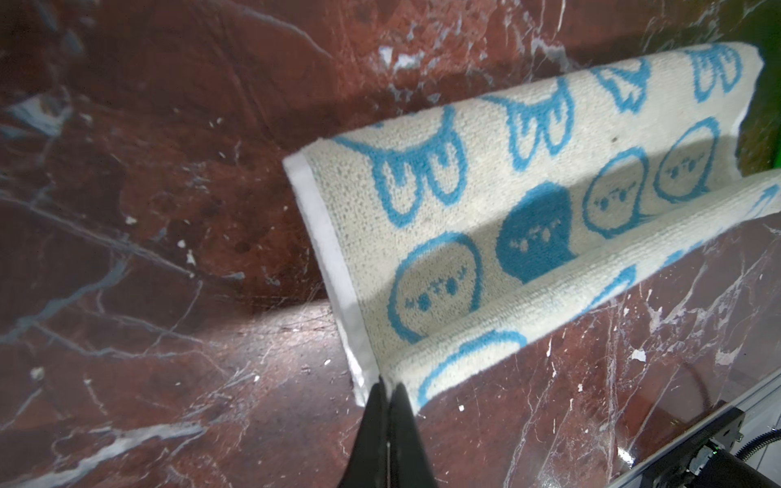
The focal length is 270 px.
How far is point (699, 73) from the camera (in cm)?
14.4
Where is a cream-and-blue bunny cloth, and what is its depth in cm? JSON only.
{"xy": [489, 210], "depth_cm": 11.7}
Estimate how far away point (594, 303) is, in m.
0.131
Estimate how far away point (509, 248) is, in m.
0.124
